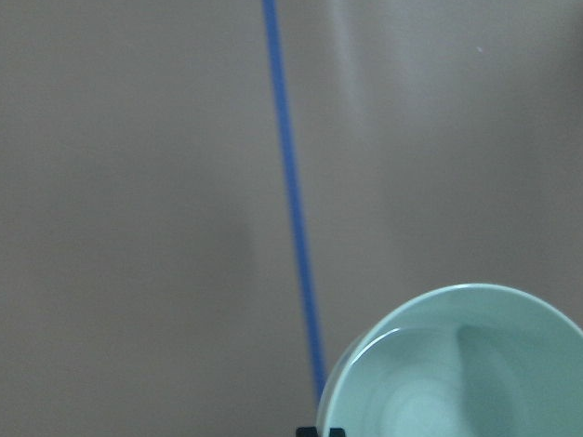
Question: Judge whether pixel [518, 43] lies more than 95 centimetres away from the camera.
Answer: No

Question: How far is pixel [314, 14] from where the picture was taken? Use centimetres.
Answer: 34.6 centimetres.

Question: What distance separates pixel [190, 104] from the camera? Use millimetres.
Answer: It's about 303 millimetres away.

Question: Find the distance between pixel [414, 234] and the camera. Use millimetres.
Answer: Roughly 350 millimetres.

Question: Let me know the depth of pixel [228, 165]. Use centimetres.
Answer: Around 30.7 centimetres.

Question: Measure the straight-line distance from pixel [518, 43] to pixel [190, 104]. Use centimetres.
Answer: roughly 31.7 centimetres

